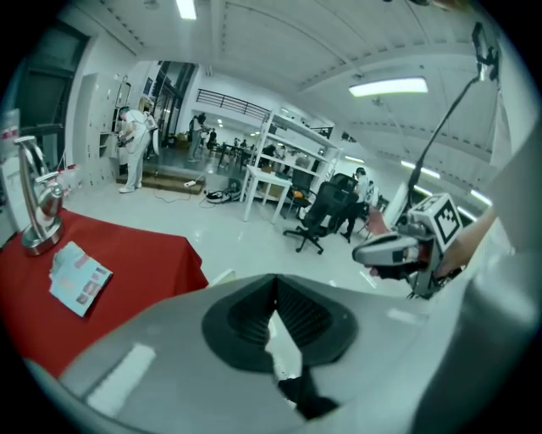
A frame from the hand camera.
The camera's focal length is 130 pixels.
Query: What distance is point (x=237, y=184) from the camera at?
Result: Close to 113.4 inches.
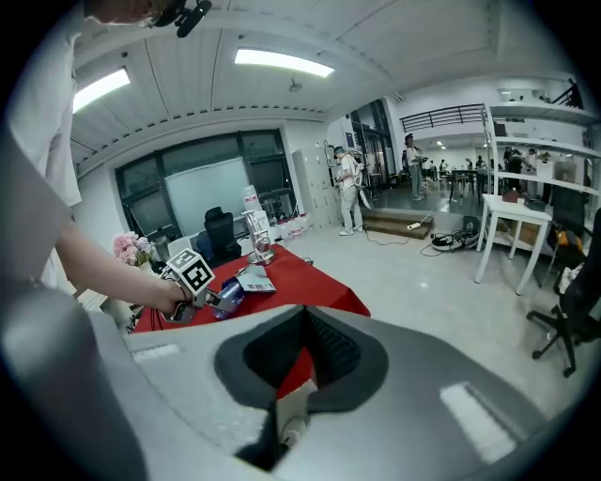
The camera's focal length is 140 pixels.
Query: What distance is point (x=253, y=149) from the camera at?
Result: Close to 106.7 inches.
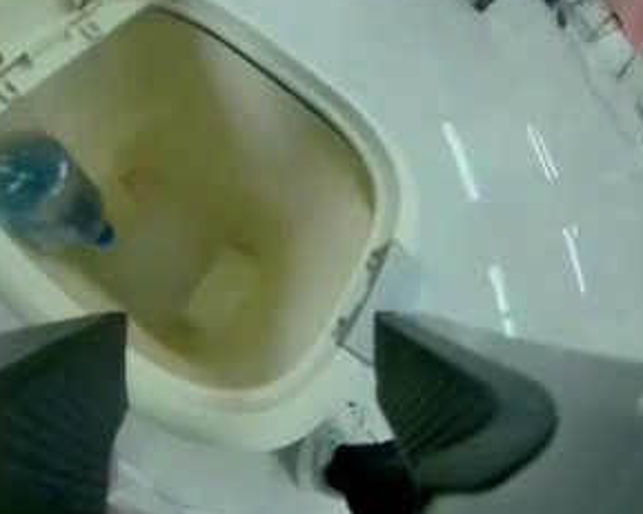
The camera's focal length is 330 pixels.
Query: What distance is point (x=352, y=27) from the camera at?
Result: Close to 31.0 inches.
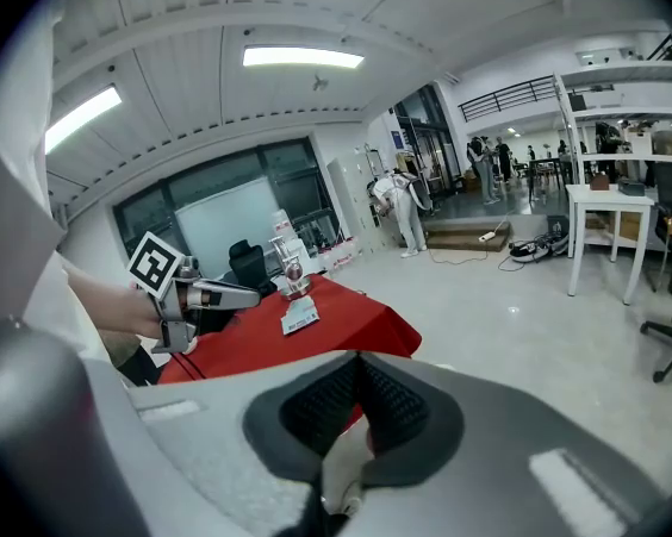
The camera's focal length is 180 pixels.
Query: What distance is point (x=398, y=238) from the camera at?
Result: Close to 129.2 inches.
